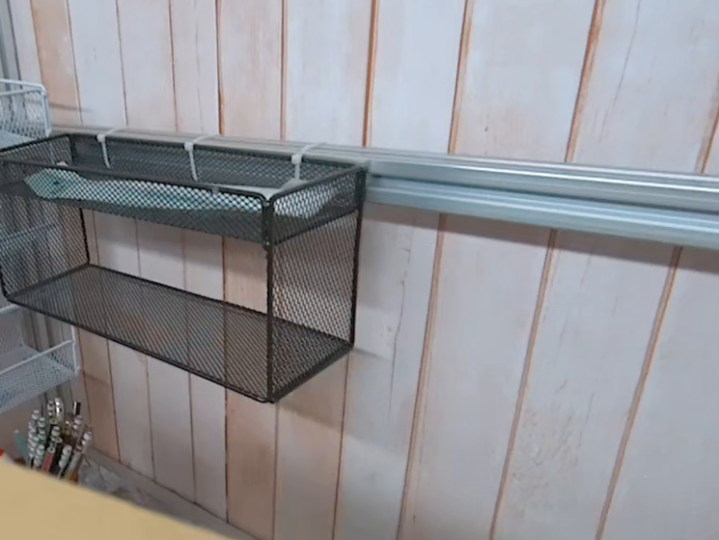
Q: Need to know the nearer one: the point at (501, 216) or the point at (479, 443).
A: the point at (501, 216)
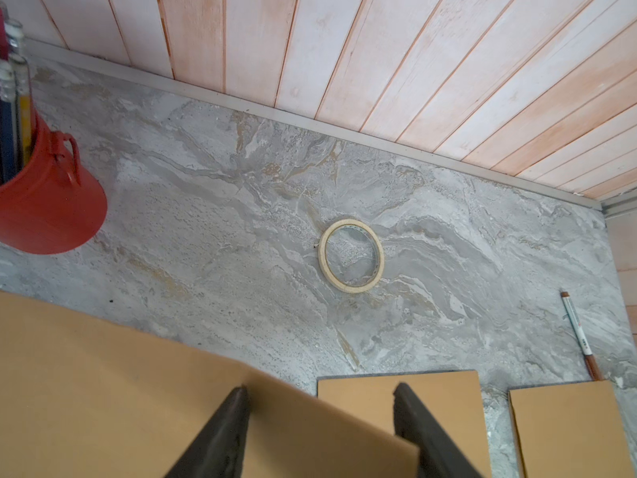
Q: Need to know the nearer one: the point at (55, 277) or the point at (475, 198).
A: the point at (55, 277)
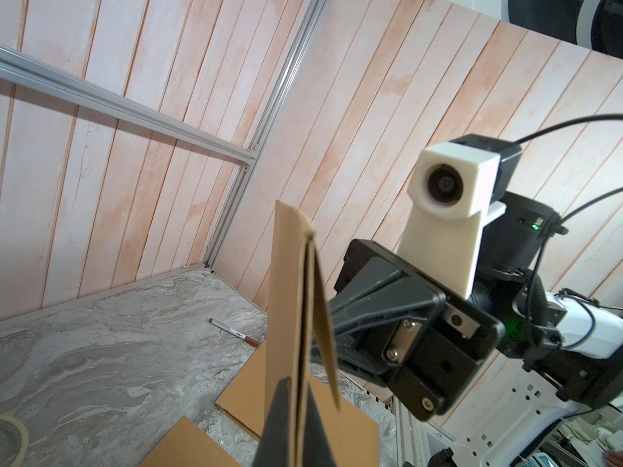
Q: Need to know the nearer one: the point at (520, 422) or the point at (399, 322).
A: the point at (399, 322)
